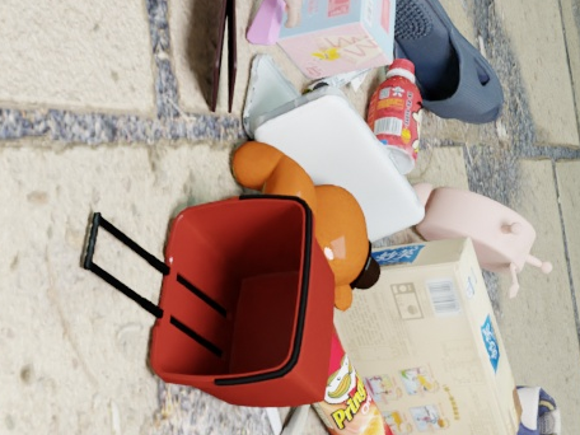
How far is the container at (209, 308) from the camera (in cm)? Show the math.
Opposite edges: (82, 266), (329, 267)
Actual span ≈ 18.2 cm
Span in the image = sqrt((329 - 82)^2 + (267 - 266)^2) = 247 px
Focal length ≈ 1170 px
Distance = focal length * actual span / span in the image = 1170 * 18.2 / 247 = 86.2 cm
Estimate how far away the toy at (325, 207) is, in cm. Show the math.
Opposite edges: (254, 141), (371, 287)
Actual span ≈ 16.4 cm
Span in the image = sqrt((371 - 254)^2 + (287 - 141)^2) = 187 px
Distance = focal length * actual span / span in the image = 1170 * 16.4 / 187 = 102.6 cm
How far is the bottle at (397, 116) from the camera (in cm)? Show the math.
Opposite edges: (408, 59), (400, 172)
Actual span ≈ 12.6 cm
Span in the image = sqrt((408 - 400)^2 + (172 - 59)^2) = 113 px
Distance = focal length * actual span / span in the image = 1170 * 12.6 / 113 = 130.5 cm
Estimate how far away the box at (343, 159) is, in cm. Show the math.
Opposite edges: (249, 72), (422, 218)
Actual span ≈ 21.2 cm
Span in the image = sqrt((422 - 249)^2 + (218 - 72)^2) = 226 px
Distance = focal length * actual span / span in the image = 1170 * 21.2 / 226 = 109.8 cm
